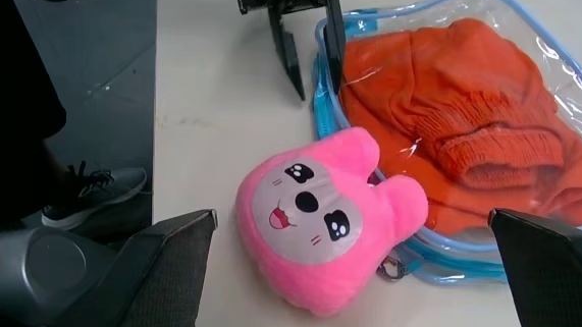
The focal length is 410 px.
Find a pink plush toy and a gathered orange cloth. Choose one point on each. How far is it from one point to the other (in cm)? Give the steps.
Pink plush toy: pixel (318, 228), depth ≈ 19.1 cm
Gathered orange cloth: pixel (456, 106), depth ≈ 28.0 cm
Offset across the image ≈ 12.1 cm
Depth offset = 28.0 - 19.1 = 8.9 cm
Straight-line distance = sqrt(offset across the image^2 + depth offset^2) = sqrt(12.1^2 + 8.9^2) = 15.0 cm
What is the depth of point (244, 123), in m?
0.310
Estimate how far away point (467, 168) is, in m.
0.252
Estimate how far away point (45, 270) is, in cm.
33.3
